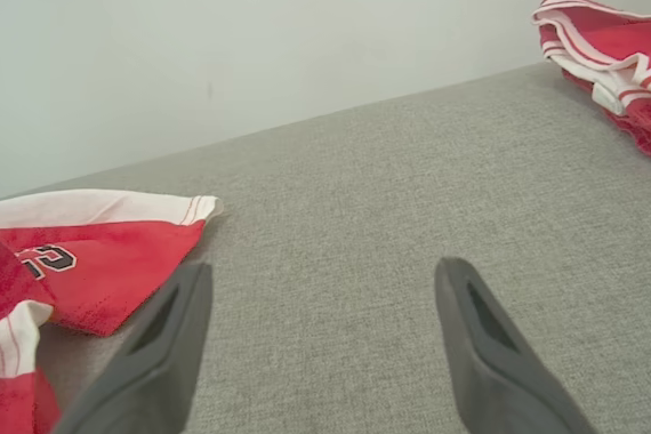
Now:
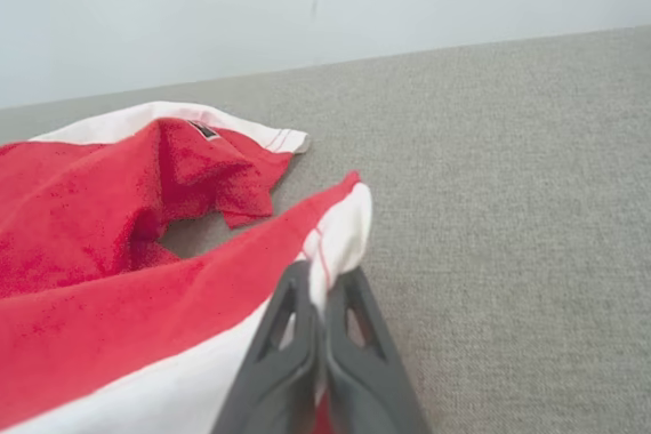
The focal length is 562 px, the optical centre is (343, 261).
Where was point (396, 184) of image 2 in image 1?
[325, 233]
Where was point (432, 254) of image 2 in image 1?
[372, 290]
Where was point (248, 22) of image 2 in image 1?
[145, 110]
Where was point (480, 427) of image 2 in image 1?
out of view
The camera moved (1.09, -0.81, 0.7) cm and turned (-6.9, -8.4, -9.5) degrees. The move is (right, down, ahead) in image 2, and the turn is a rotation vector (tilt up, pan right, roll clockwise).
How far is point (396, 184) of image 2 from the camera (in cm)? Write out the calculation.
Match in image 1: (325, 233)
Lens distortion: small
Without the rotation = (325, 233) rotated by (6.9, 8.4, 9.5) degrees = (418, 168)
Disparity in x = 418 - 396 = 22 px
Pixels from centre = 418 - 343 = 75 px
Depth = (focal length * move right - pixels from centre * move ahead) / disparity = (562 * 1.09 - 75 * 0.7) / 22 = (612.58 - 52.5) / 22 = 560.08 / 22 = 25.5 cm
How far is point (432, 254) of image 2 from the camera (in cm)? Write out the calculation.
Match in image 1: (372, 290)
Lens distortion: small
Without the rotation = (372, 290) rotated by (6.9, 8.4, 9.5) degrees = (456, 234)
Disparity in x = 456 - 432 = 24 px
Pixels from centre = 456 - 343 = 113 px
Depth = (focal length * move right - pixels from centre * move ahead) / disparity = (562 * 1.09 - 113 * 0.7) / 24 = (612.58 - 79.1) / 24 = 533.48 / 24 = 22.2 cm
